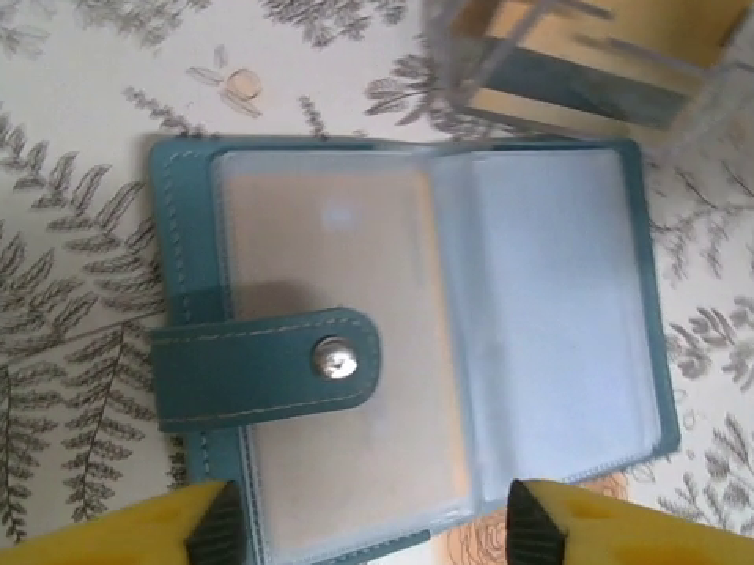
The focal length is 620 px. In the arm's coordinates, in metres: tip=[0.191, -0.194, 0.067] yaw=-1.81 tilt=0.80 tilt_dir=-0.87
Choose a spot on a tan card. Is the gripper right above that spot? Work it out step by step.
Tan card: at (367, 465)
Where the gripper would land: (262, 473)
Error right in the picture ≈ 0.026 m
Error up in the picture ≈ 0.000 m
Picture right, in the arm's axes = (cos(yaw), sin(yaw)) = (cos(-1.81), sin(-1.81)) = (-0.237, -0.972)
Picture up, in the arm's axes = (-sin(yaw), cos(yaw)) = (0.972, -0.237)
Move = error right × picture right + error up × picture up = 0.026 × (-0.237, -0.972) + 0.000 × (0.972, -0.237) = (-0.006, -0.025) m
Goal = tip + move = (0.191, -0.194) + (-0.006, -0.025) = (0.185, -0.219) m
Distance to move = √((-0.006)² + (-0.025)²) = 0.026 m
Lined up (within 0.02 m)? 0.026 ≥ 0.02, so no
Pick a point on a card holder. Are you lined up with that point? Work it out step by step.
Card holder: at (406, 362)
Where the gripper would land: (262, 473)
Error right in the picture ≈ 0.036 m
Error up in the picture ≈ 0.024 m
Picture right, in the arm's axes = (cos(yaw), sin(yaw)) = (cos(-1.81), sin(-1.81)) = (-0.237, -0.972)
Picture up, in the arm's axes = (-sin(yaw), cos(yaw)) = (0.972, -0.237)
Move = error right × picture right + error up × picture up = 0.036 × (-0.237, -0.972) + 0.024 × (0.972, -0.237) = (0.015, -0.041) m
Goal = tip + move = (0.191, -0.194) + (0.015, -0.041) = (0.206, -0.235) m
Distance to move = √(0.015² + (-0.041)²) = 0.044 m
Lined up (within 0.02 m)? 0.044 ≥ 0.02, so no
